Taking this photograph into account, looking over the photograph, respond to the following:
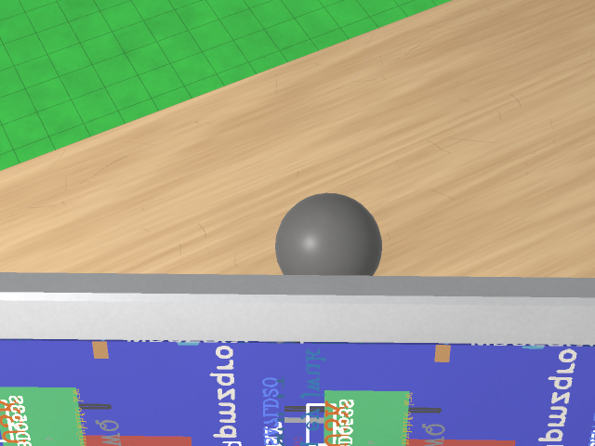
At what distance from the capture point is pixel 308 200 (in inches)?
14.70

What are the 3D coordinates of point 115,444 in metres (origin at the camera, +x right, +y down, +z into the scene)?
(-0.033, 0.041, 0.186)

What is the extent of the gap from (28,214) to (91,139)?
4.5 cm

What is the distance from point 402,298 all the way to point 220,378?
3.5 centimetres

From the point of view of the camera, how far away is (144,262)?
40.0cm

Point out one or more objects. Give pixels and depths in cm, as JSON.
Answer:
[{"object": "ball", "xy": [328, 238], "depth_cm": 36.0}]

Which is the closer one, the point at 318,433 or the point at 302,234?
the point at 318,433

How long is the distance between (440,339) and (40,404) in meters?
0.072

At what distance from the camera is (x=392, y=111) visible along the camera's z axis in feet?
1.462

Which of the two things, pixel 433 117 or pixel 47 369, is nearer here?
pixel 47 369

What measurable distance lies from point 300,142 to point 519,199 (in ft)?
0.310

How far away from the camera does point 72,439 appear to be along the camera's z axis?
18.6 centimetres

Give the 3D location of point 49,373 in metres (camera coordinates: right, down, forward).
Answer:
(-0.043, 0.026, 0.178)

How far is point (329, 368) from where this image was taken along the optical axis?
0.176 meters

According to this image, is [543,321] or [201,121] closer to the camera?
[543,321]

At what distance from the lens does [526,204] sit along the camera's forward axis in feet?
1.363

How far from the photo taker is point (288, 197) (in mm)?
419

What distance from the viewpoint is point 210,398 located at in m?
0.180
